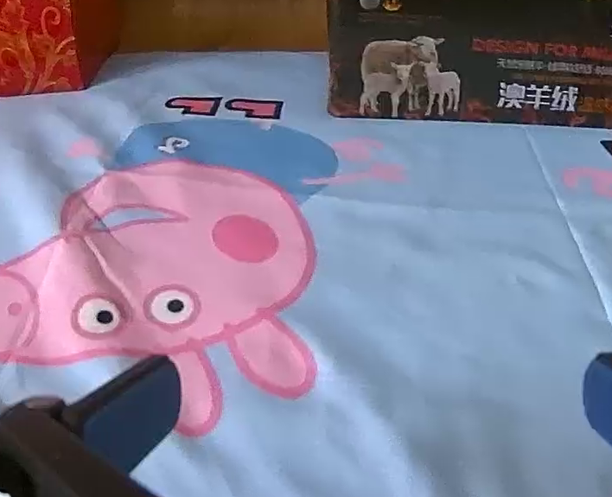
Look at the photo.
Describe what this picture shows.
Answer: A light blue sheet printed with an upside-down pink cartoon pig is spread out, with a dark box and a red patterned item at the back and parts of a gripper at the edges.
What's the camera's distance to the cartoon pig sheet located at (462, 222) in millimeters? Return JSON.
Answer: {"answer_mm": 285}
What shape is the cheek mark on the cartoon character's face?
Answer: The cheek mark is an oval.
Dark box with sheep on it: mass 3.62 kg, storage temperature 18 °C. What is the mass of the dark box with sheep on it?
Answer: 3.62 kg
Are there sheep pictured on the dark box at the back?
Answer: Yes, the dark box has sheep pictured on it.
